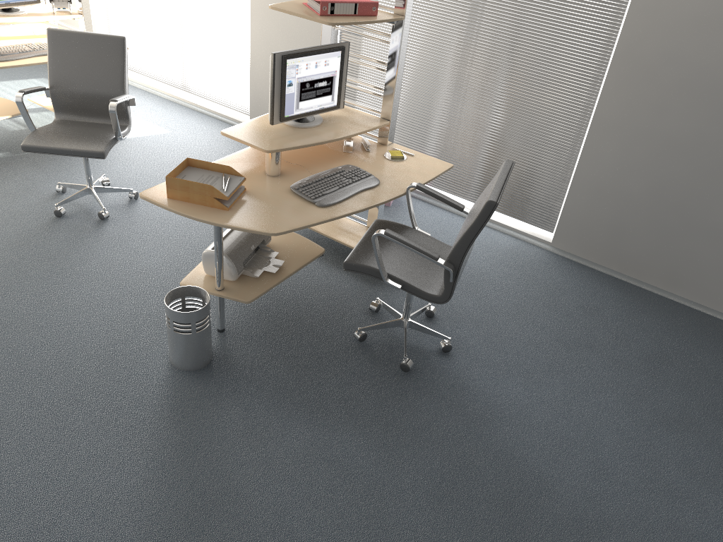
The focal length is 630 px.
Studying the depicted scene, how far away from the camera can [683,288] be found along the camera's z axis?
13.1 ft

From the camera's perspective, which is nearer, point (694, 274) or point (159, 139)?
point (694, 274)

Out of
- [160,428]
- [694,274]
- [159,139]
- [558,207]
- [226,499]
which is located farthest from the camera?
[159,139]

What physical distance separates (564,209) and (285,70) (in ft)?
6.96

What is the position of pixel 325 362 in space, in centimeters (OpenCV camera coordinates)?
(-18, 47, 322)

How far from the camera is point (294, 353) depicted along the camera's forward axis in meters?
3.25

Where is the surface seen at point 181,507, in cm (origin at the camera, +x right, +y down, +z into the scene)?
(-71, 93, 246)

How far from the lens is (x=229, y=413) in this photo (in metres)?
2.88

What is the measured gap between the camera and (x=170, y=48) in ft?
19.0

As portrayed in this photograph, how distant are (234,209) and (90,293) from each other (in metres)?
1.12

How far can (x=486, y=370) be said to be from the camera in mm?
3298

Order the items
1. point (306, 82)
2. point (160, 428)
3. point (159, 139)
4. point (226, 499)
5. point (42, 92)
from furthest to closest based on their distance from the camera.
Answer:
point (42, 92) → point (159, 139) → point (306, 82) → point (160, 428) → point (226, 499)

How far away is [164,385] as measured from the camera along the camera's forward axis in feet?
9.77

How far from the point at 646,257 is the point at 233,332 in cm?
265

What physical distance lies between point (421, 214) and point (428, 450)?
217cm

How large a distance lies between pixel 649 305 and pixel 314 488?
99.7 inches

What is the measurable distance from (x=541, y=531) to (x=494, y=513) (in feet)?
0.65

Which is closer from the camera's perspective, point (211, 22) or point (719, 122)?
point (719, 122)

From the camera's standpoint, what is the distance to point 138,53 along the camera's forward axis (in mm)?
6019

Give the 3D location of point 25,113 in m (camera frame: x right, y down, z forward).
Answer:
(-2.02, -0.95, 3.76)

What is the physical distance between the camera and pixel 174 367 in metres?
3.08

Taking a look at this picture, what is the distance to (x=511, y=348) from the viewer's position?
11.4 ft

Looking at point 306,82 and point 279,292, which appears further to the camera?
point 279,292
